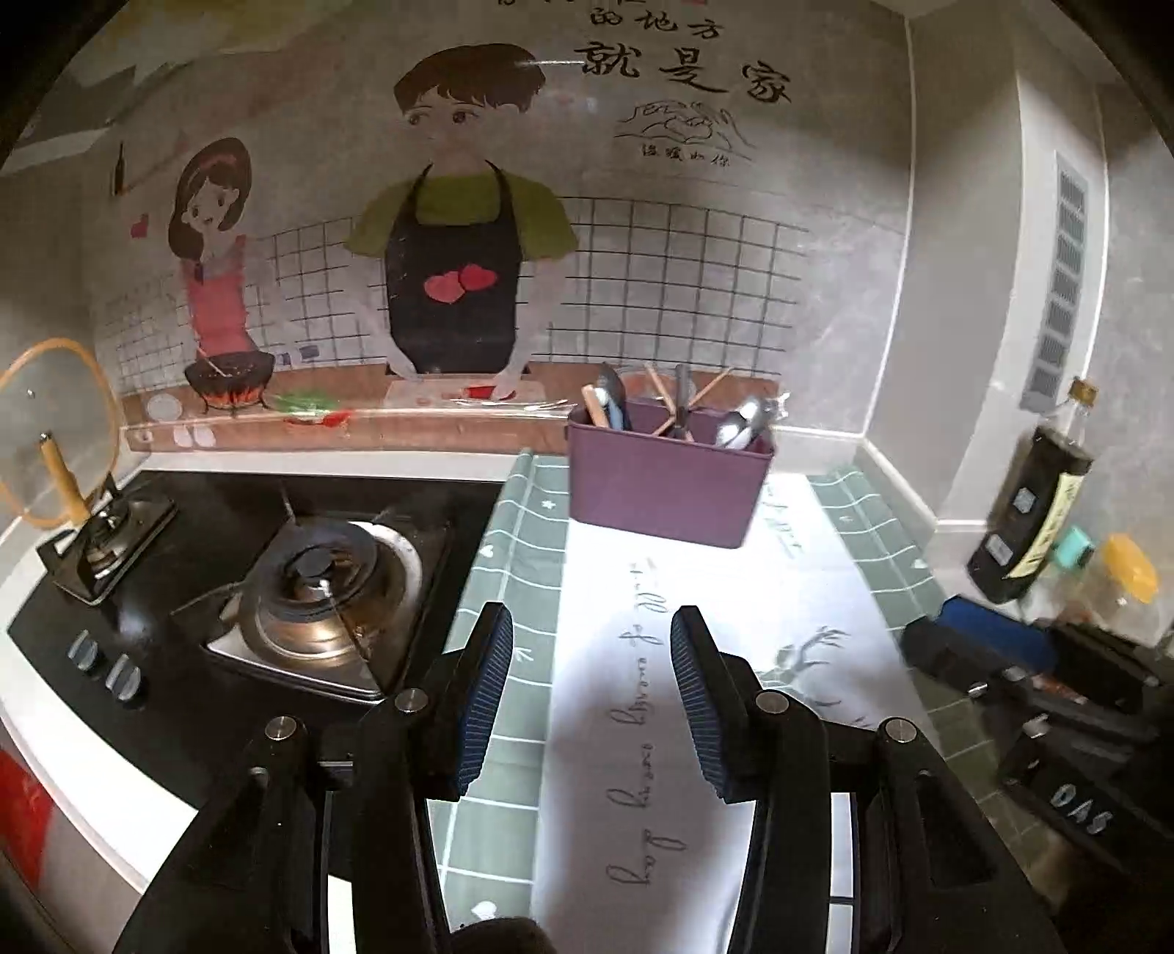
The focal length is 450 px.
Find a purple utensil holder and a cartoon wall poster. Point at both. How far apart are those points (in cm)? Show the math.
Purple utensil holder: pixel (637, 481), depth: about 40.9 cm
Cartoon wall poster: pixel (454, 233), depth: about 41.9 cm
Offset in the image plane: about 33.4 cm
Depth offset = 41.9 - 40.9 = 1.0 cm
Distance = sqrt(offset in the image plane^2 + depth offset^2) = sqrt(33.4^2 + 1.0^2) = 33.4 cm
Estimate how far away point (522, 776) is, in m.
0.234
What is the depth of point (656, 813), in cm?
21.7
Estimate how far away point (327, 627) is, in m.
0.291
